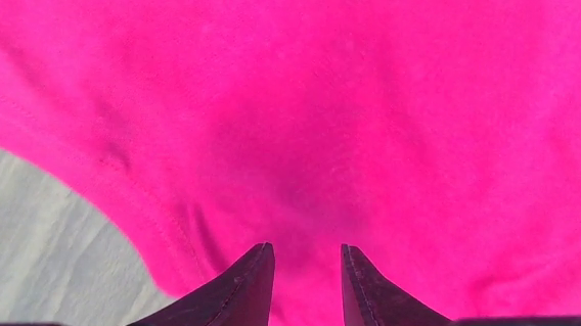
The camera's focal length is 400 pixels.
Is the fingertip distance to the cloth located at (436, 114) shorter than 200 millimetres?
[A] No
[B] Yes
[B] Yes
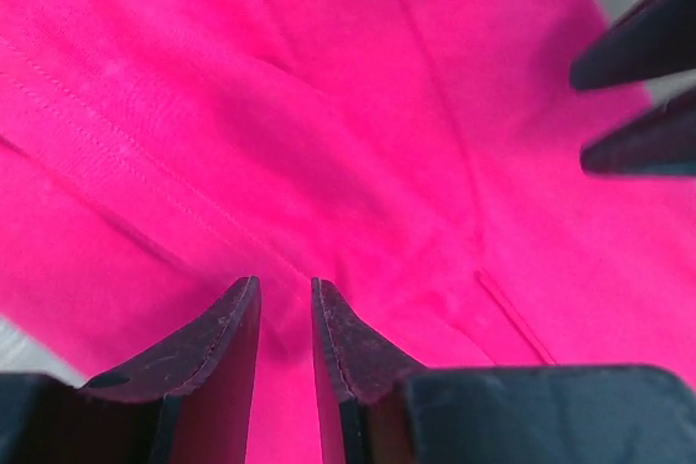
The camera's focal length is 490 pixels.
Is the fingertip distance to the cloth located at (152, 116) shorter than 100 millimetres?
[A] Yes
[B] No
[A] Yes
